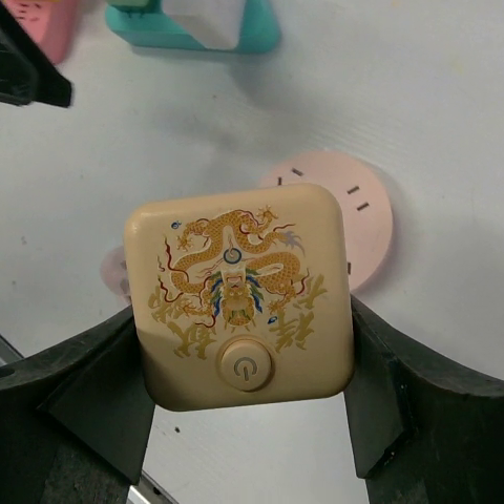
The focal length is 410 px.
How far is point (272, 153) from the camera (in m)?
0.32
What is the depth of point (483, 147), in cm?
27.1
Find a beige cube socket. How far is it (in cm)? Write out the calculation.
Pixel: (238, 275)
Opposite edges: (133, 310), (347, 286)
Size in the image = √((347 - 133)² + (310 - 286)²) = 215 px
Real size ≈ 5.4 cm
Depth = focal length · real size / size in the image = 410 · 5.4 / 215 = 10.3 cm
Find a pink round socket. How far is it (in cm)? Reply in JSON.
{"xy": [361, 196], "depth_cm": 26.3}
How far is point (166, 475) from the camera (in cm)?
30.7
